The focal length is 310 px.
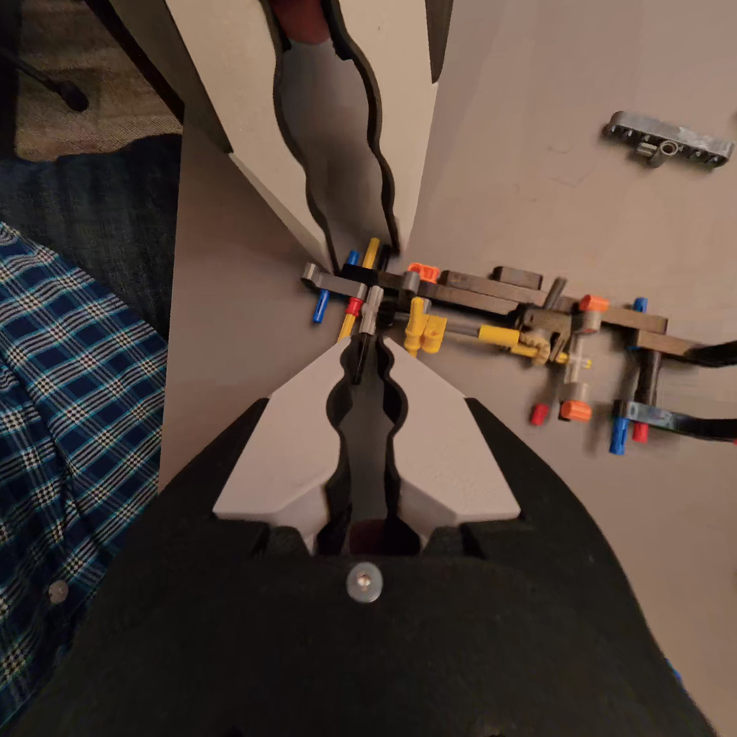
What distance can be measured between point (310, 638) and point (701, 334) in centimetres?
20.0

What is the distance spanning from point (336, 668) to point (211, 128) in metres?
0.142

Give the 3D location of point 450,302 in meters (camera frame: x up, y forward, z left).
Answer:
(0.032, 0.148, -0.039)

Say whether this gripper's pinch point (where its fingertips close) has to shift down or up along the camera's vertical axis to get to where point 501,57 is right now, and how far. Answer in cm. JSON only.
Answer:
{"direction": "up", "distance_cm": 14.9}

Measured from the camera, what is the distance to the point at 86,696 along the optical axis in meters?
0.039

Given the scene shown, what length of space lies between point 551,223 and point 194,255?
18.7 cm

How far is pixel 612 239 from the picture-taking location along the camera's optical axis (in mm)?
152

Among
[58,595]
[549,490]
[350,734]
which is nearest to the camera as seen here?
[350,734]

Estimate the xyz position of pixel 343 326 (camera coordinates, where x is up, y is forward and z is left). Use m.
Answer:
(0.021, 0.154, 0.012)

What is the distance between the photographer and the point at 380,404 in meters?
0.155

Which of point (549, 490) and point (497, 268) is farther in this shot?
point (497, 268)

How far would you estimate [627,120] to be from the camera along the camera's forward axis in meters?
0.148

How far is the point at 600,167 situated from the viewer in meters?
0.155

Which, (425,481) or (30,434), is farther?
(30,434)

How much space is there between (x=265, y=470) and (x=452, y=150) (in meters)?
0.178

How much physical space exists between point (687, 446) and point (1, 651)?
28.5 centimetres

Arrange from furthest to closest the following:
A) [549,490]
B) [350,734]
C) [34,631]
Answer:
[34,631] → [549,490] → [350,734]

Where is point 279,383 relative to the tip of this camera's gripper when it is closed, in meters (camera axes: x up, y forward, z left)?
(-0.023, 0.007, 0.046)

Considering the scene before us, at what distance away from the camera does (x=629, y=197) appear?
153mm

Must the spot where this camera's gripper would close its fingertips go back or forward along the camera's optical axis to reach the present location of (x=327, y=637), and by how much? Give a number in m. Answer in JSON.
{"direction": "back", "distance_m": 0.109}

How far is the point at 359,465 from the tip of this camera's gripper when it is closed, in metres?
0.063

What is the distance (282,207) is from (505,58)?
0.150m

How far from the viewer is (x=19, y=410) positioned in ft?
0.505

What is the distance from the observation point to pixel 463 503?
2.58 inches

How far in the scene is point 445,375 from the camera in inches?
6.04

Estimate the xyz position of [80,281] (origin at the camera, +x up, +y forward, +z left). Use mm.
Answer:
(49, 174, 162)

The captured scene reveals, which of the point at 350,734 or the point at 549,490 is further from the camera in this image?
the point at 549,490
